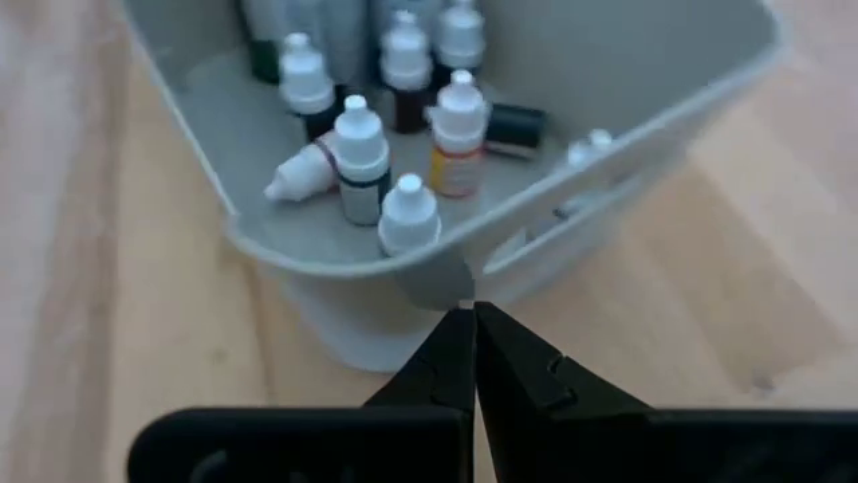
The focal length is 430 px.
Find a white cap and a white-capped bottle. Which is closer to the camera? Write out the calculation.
White cap: at (409, 226), depth: about 11.8 cm
White-capped bottle: at (304, 175), depth: about 15.6 cm
Depths: 11.8 < 15.6
Closer to the camera: white cap
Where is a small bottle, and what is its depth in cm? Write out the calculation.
Position in the image: (362, 149)
Endpoints: (337, 160), (388, 160)
Size in the image = 388 - 337 = 51 px
Physical size: about 1.7 cm
Distance = focal length * physical size / size in the image = 430 * 1.7 / 51 = 14.3 cm
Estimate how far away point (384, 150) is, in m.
0.144
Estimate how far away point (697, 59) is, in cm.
12.6
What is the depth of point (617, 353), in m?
0.145
